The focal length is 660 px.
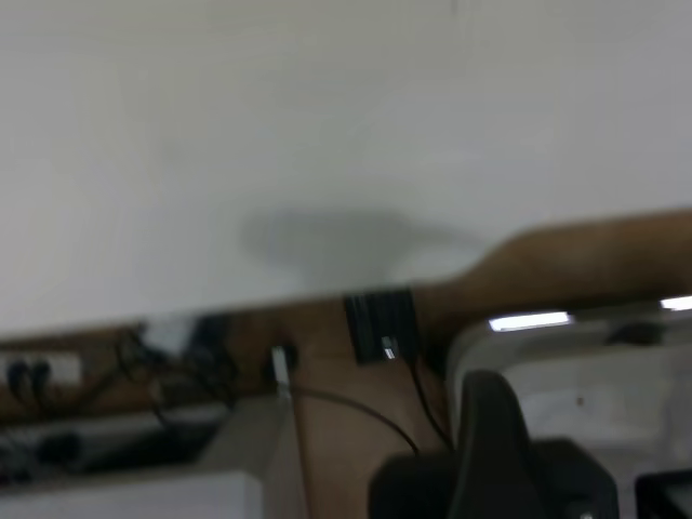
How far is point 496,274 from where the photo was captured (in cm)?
137.1

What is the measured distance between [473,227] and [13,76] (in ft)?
0.94

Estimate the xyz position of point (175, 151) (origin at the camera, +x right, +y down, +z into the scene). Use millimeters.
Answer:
(-106, -69, 397)

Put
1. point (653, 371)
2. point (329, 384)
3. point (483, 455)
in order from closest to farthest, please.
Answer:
point (483, 455), point (653, 371), point (329, 384)

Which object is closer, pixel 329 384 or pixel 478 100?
pixel 478 100

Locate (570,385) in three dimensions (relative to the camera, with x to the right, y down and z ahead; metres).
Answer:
(0.355, 0.193, 1.090)

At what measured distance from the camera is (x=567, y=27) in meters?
0.39

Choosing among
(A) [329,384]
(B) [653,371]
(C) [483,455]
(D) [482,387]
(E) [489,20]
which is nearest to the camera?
(C) [483,455]

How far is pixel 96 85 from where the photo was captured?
1.295 ft

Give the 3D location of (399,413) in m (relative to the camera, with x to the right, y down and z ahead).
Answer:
(0.099, 0.314, 1.419)

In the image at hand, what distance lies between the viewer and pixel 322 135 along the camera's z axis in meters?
0.40

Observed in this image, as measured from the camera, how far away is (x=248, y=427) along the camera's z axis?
4.103 feet

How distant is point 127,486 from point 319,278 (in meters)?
0.74

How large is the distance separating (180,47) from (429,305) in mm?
1045

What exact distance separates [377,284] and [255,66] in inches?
5.86

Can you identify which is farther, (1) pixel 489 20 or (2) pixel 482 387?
(1) pixel 489 20

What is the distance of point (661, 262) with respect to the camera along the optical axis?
1373 millimetres

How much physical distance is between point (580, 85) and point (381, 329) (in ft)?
3.30

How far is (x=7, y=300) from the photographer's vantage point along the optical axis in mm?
405

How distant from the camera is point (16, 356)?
1.41 m

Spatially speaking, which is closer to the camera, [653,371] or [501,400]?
[501,400]

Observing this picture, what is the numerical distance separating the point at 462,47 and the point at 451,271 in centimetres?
13.3

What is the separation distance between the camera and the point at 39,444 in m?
1.37
